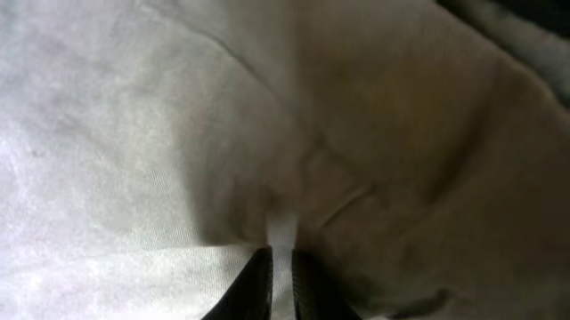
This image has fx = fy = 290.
In the gripper's forward direction, the gap from the tips to the grey cloth at [134, 133] measures 9 mm.
For a straight-on approach to the grey cloth at [134, 133], shift the end effector 44 mm to the left and 42 mm up.
